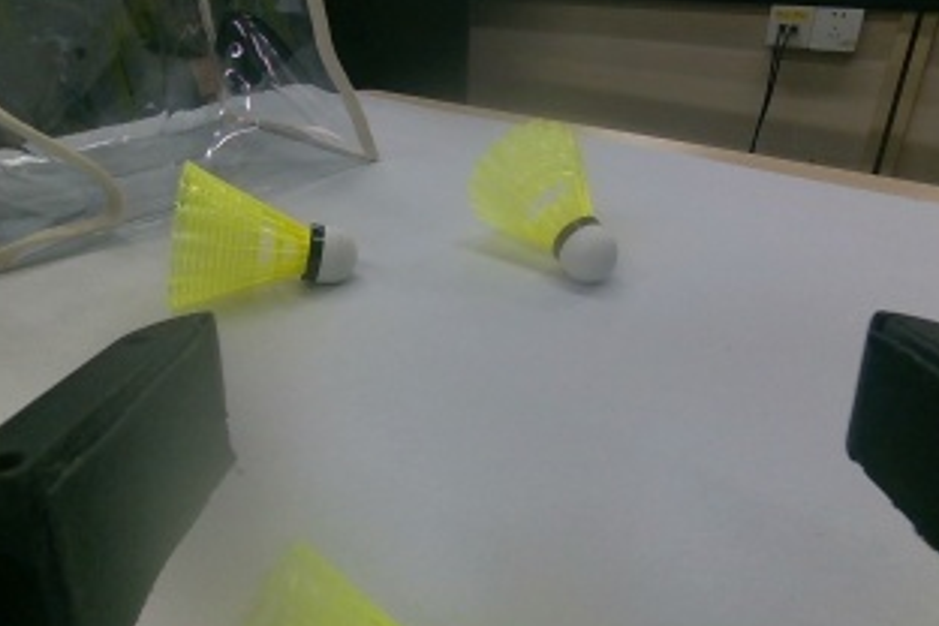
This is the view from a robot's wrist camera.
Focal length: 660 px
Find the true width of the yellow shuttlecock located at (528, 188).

4.8 cm.

